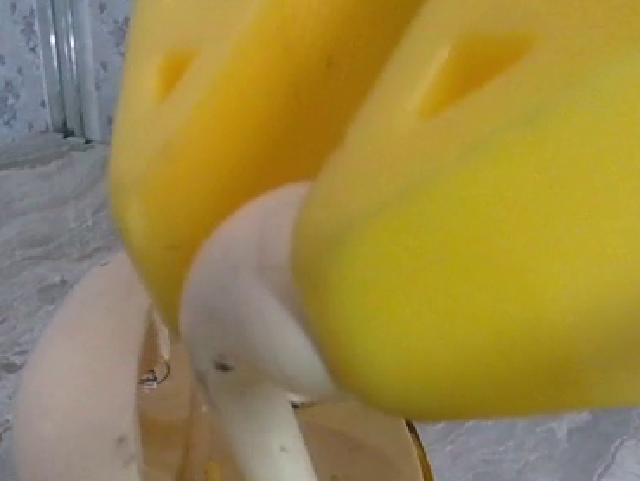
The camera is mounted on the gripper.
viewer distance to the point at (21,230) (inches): 22.5
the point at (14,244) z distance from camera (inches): 21.8
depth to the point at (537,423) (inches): 17.7
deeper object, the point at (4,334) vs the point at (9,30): point at (9,30)
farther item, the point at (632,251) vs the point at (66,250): point at (66,250)
